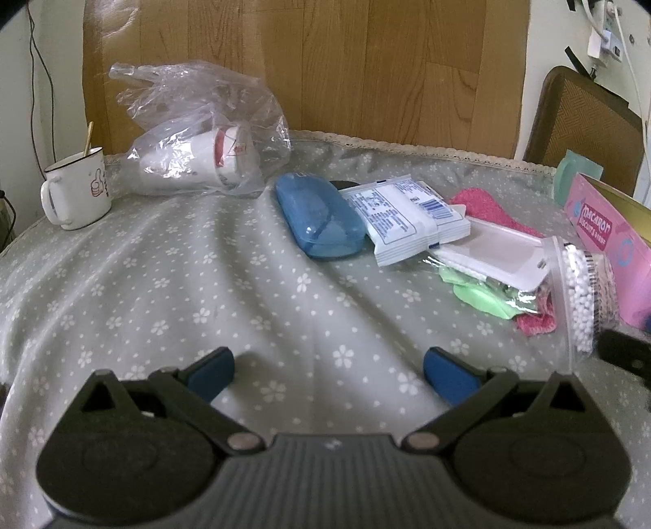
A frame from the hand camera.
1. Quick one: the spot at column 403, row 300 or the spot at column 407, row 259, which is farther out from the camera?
Looks like the spot at column 407, row 259.
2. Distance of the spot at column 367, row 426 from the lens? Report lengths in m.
It's about 0.120 m away.
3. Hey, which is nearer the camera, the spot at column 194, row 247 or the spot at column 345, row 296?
Closer: the spot at column 345, row 296
